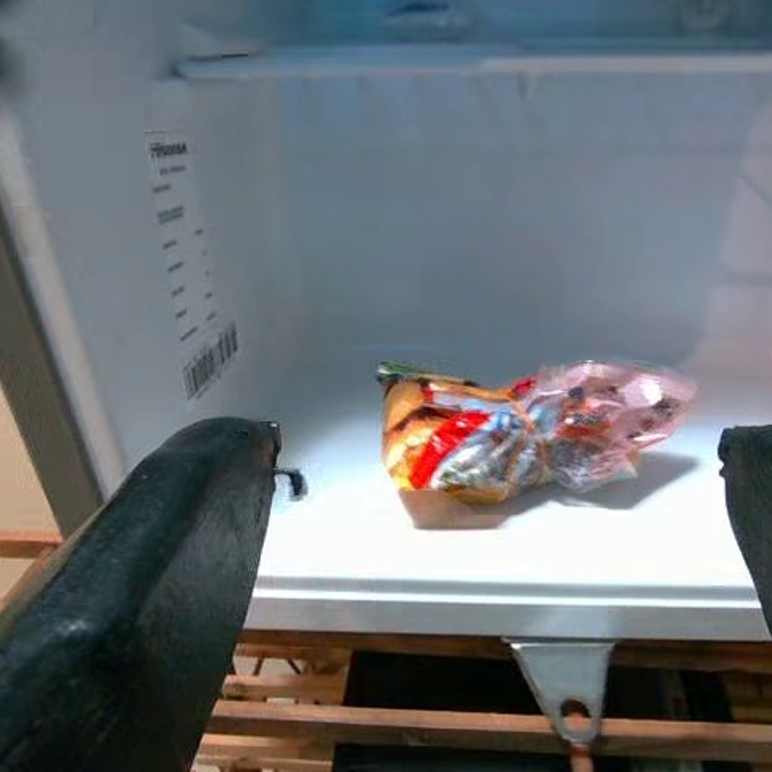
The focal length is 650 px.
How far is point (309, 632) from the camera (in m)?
0.292
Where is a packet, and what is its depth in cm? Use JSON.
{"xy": [526, 428], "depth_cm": 31.0}
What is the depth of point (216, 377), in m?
0.339
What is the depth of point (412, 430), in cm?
31.8
